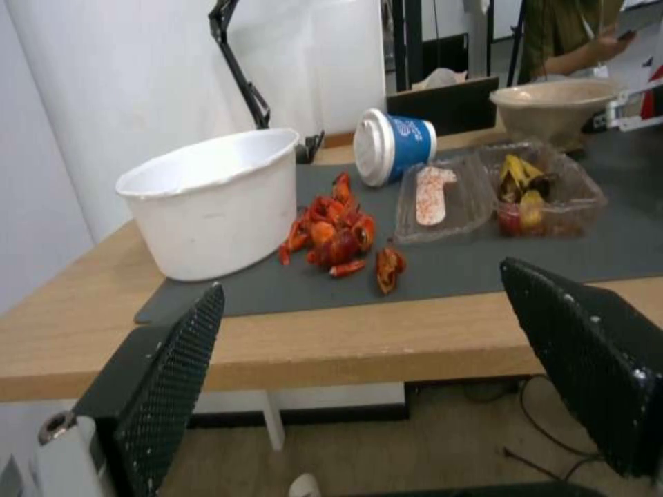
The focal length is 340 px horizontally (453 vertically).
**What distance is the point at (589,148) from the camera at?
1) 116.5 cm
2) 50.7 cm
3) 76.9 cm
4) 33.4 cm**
2

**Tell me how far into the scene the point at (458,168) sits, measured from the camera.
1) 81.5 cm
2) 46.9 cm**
2

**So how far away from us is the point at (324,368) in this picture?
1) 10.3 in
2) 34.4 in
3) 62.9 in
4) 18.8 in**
1

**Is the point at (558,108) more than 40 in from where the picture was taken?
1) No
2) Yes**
1

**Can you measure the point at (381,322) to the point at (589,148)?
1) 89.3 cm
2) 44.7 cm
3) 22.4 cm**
2

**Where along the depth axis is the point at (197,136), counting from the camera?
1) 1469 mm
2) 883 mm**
2

